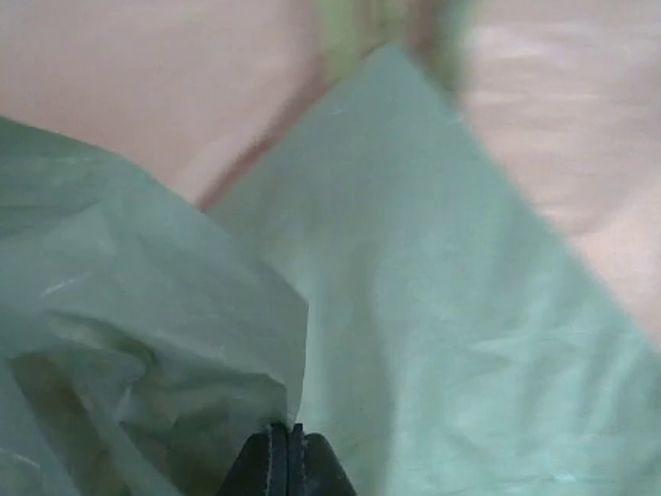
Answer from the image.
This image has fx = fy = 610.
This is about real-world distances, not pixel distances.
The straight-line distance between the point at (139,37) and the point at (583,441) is 22.9 cm.
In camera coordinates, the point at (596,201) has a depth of 23.9 cm.
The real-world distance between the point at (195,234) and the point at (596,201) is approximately 15.3 cm.
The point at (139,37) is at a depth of 23.1 cm.
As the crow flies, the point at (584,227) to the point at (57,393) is 20.3 cm.
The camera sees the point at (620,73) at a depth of 24.3 cm.
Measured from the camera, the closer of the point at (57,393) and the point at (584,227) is the point at (57,393).
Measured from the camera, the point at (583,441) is 23.3 cm away.
